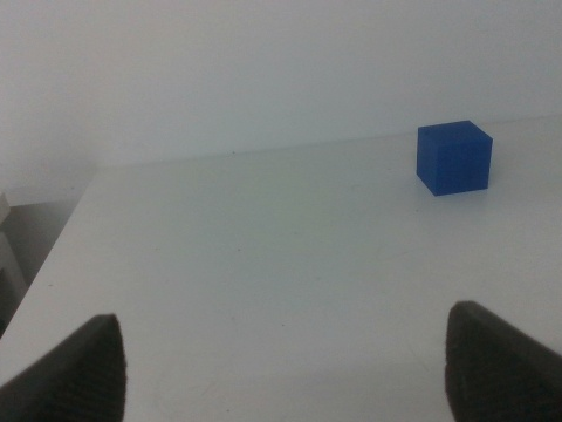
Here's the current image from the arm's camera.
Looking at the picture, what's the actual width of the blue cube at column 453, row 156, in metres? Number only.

0.068

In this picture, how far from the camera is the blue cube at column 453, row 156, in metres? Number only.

0.486

